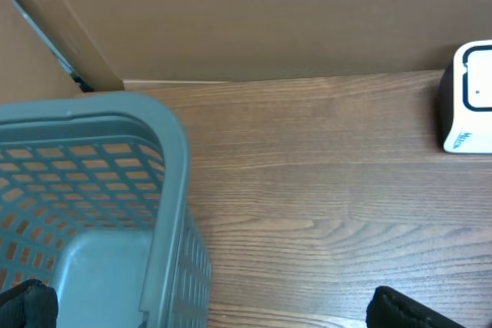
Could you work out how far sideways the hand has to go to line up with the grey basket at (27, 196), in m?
left: 0.219
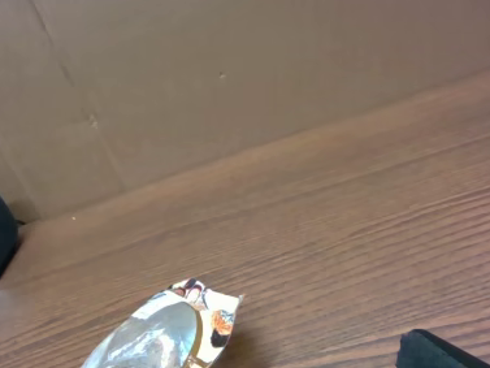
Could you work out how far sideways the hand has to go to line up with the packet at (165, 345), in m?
left: 0.022
